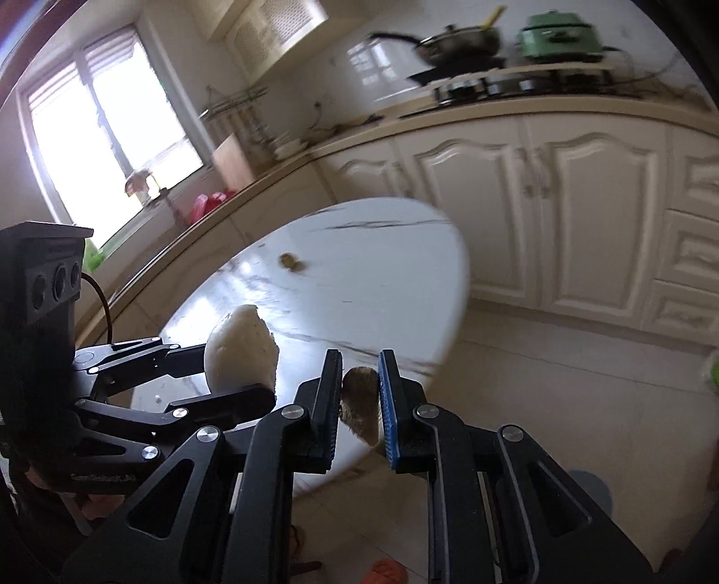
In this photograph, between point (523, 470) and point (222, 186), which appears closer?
point (523, 470)

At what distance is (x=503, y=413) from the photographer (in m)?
0.730

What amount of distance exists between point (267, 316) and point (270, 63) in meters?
1.455

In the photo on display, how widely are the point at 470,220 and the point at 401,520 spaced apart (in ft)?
3.128

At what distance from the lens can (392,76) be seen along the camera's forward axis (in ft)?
3.593

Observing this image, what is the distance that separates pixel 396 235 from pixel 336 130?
4.576ft

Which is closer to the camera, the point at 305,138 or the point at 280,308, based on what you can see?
the point at 280,308

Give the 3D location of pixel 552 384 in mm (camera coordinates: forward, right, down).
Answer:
(712, 645, 314)

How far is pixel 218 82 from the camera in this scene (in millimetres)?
1105

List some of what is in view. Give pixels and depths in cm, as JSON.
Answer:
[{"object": "brown scrap", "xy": [359, 399], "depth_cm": 11.9}]

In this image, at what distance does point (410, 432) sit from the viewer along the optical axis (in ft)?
0.247

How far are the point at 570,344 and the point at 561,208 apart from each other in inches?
20.06

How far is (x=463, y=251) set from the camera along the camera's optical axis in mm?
266

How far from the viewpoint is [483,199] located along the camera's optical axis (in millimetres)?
735

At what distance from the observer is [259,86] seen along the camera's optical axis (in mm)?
1280

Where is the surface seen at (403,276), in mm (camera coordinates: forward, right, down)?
(276, 47, -13)

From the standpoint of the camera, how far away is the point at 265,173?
110.9cm

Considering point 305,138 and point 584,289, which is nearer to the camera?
point 584,289
